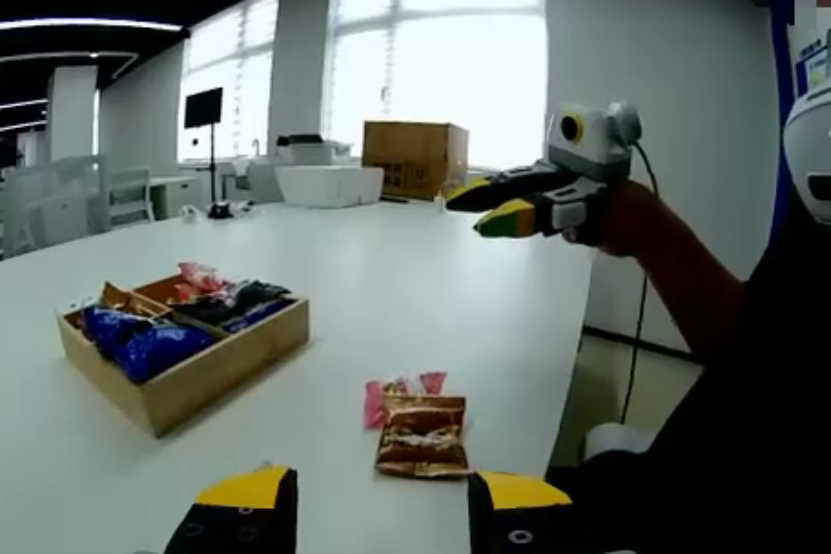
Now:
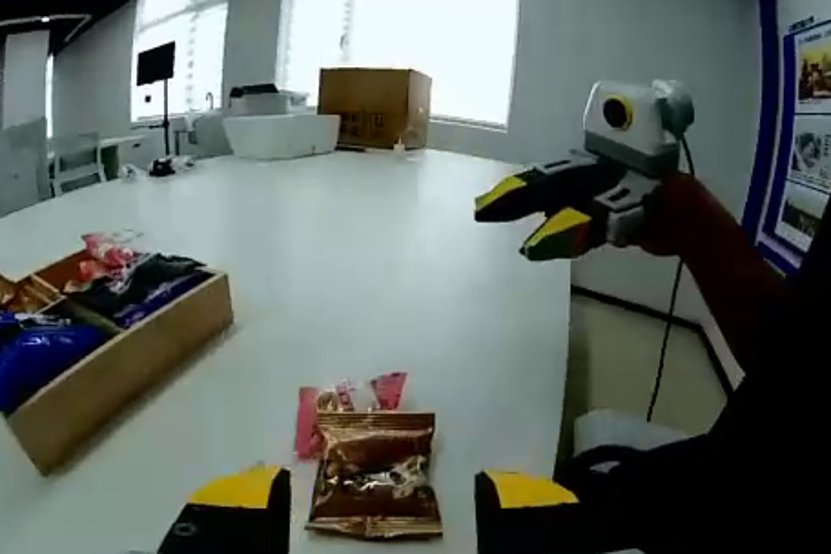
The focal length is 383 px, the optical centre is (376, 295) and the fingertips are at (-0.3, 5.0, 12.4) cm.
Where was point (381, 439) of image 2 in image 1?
[427, 412]
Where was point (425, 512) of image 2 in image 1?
[458, 461]
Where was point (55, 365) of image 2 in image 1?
[179, 354]
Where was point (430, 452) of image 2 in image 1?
[462, 425]
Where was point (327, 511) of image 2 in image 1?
[388, 457]
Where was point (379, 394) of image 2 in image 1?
[426, 385]
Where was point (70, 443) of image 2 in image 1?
[175, 420]
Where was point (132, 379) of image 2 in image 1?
[229, 376]
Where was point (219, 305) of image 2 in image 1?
[301, 324]
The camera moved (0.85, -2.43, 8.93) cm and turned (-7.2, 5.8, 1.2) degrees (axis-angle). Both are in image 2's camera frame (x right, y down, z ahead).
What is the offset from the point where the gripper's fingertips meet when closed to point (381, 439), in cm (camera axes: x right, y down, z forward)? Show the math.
Same point in image 1: (427, 412)
Lens distortion: small
With the camera's turn undone = (427, 412) rotated by (7.2, -5.8, -1.2) degrees = (389, 360)
Parallax in y = 360 - 439 = -79 px
Pixels from centre = 360 - 295 = 65 px
Depth = (focal length · move down - pixels from centre · move ahead) / parallax = (383 · (-2.43) - 65 · 8.93) / (-79) = (-930.69 - 580.45) / (-79) = -1511.14 / (-79) = 19.1 cm
Right of the camera ≈ 0.2 cm
Down from the camera ≈ 7.6 cm
From the fingertips = (right, down, depth) - fingertips = (0.2, 7.6, 19.1) - (-0.3, 5.0, 12.4) = (0.5, 2.6, 6.7) cm
Between the fingers? no
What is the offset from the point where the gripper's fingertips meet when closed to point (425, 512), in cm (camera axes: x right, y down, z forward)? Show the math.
Same point in image 1: (458, 461)
Lens distortion: too large to triangulate
Depth by eye ≈ 16.0 cm
Right of the camera ≈ 2.3 cm
Down from the camera ≈ 10.4 cm
From the fingertips = (right, down, depth) - fingertips = (2.3, 10.4, 16.0) - (-0.3, 5.0, 12.4) = (2.6, 5.4, 3.6) cm
Between the fingers? no
